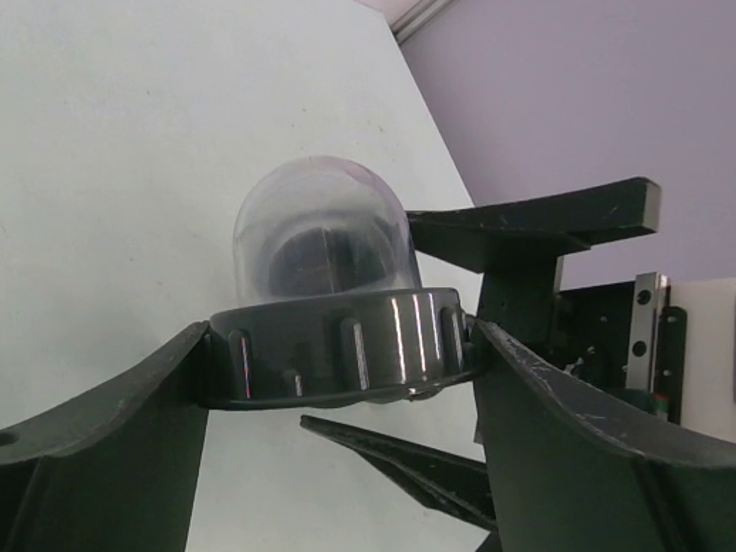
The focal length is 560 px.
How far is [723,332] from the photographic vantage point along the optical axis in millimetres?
195

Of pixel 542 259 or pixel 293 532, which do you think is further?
pixel 293 532

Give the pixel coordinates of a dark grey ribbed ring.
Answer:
(318, 357)

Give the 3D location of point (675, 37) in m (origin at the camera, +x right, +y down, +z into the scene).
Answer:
(0.405, -0.314, 0.728)

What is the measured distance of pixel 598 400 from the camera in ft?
0.316

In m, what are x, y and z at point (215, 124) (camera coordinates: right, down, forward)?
(-0.136, -0.134, 0.484)

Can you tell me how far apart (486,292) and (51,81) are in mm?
329

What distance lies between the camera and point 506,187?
2.919 feet

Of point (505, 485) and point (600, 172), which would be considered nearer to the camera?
point (505, 485)

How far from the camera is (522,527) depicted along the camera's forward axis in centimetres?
11.1

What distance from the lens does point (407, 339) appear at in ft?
0.345

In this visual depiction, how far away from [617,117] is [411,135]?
292 mm

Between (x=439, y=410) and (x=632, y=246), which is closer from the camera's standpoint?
(x=439, y=410)

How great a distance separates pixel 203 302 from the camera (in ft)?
1.320

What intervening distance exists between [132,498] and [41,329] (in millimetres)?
267

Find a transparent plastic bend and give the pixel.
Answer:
(318, 234)

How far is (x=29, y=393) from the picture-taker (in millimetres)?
294

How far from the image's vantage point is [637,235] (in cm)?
21.3

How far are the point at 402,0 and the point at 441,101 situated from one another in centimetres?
17.2
